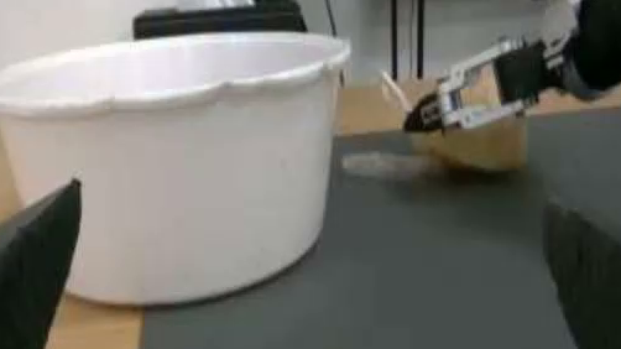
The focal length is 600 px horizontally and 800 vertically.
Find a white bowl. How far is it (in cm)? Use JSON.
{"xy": [196, 139], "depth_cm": 29.6}
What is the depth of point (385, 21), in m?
2.98
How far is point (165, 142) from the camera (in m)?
0.29
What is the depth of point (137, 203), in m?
0.31
